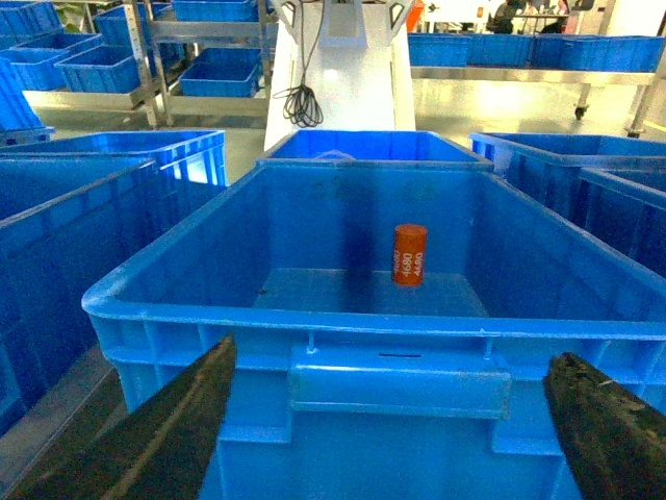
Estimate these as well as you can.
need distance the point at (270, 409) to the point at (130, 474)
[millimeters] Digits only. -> 165
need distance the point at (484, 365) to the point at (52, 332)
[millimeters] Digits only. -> 386
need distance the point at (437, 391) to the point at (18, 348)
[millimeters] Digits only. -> 343
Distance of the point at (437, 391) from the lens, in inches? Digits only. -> 7.6
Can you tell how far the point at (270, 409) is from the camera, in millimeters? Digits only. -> 220
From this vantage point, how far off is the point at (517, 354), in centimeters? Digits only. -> 20.0
